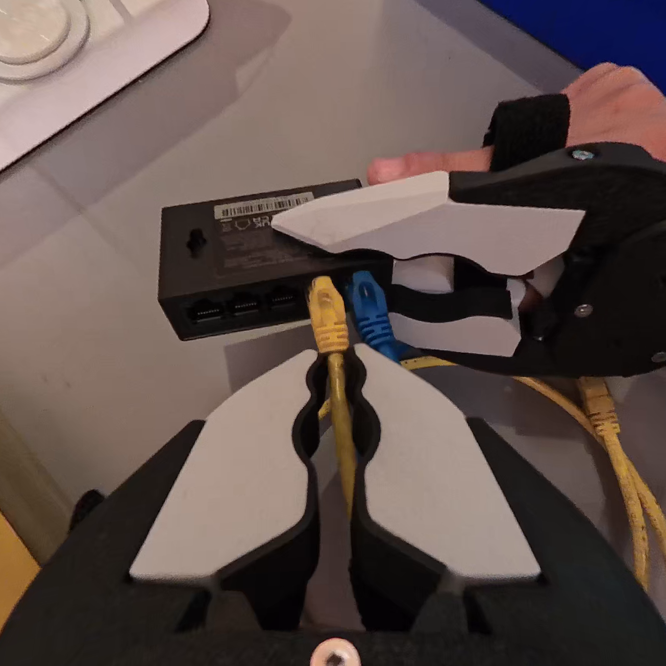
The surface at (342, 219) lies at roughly 144 mm from the camera.
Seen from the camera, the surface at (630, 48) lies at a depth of 258 mm.
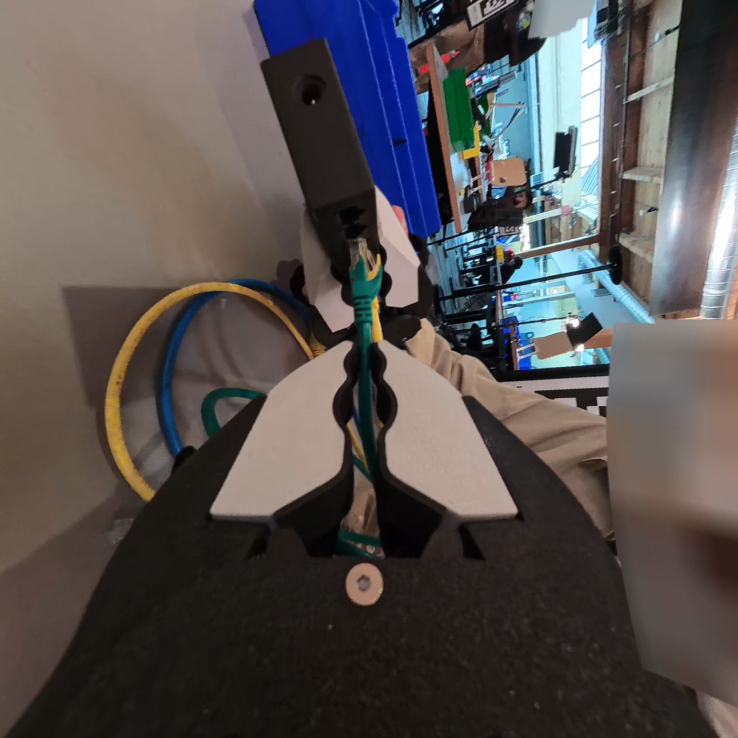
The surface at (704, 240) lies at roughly 3307 mm from the camera.
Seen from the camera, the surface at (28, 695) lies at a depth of 125 mm.
